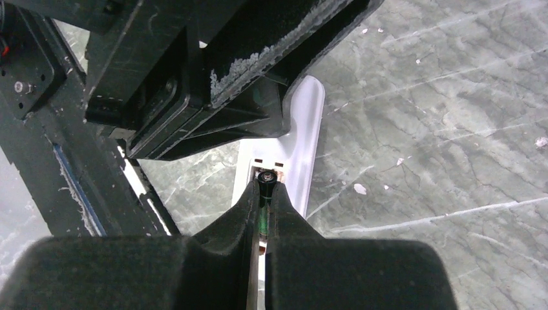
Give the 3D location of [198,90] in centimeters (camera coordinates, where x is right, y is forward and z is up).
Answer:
(-2.3, 8.0, 1.8)

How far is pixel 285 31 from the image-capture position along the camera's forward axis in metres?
0.06

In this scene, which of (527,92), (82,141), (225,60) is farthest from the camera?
(82,141)

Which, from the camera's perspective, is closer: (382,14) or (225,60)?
(225,60)

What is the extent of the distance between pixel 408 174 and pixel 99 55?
0.521ft

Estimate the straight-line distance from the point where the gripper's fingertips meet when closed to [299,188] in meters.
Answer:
0.03

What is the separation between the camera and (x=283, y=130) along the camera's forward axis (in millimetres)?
158

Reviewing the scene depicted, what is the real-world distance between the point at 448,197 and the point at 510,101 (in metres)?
0.06

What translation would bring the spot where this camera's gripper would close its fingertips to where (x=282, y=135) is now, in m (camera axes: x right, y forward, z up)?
(0.008, 0.018, 0.029)

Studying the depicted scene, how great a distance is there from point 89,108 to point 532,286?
21.9cm

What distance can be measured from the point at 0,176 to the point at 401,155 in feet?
1.25

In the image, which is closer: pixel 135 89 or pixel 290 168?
pixel 135 89

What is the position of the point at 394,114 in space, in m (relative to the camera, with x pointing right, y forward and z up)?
(0.068, 0.166, 0.023)

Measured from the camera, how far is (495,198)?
5.93 inches

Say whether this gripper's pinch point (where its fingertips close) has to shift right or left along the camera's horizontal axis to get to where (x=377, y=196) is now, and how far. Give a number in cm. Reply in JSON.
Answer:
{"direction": "right", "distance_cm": 6.6}

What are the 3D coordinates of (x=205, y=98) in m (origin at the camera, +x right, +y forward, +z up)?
(-0.022, 0.082, 0.016)

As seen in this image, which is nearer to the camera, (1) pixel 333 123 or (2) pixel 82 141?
(1) pixel 333 123

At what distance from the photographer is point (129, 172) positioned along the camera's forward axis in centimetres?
23.4

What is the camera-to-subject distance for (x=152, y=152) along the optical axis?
0.344 feet

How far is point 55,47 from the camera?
0.26m

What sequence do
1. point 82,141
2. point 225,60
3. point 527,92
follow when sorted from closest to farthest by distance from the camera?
point 225,60 → point 527,92 → point 82,141

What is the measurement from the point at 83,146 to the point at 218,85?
9.21 inches

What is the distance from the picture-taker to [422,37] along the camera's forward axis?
159 millimetres

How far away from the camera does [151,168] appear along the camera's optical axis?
0.23 meters

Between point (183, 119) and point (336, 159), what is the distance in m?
0.11

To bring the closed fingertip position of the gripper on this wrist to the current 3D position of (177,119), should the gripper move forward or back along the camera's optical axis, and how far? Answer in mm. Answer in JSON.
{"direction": "back", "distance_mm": 63}

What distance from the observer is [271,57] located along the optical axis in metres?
0.07
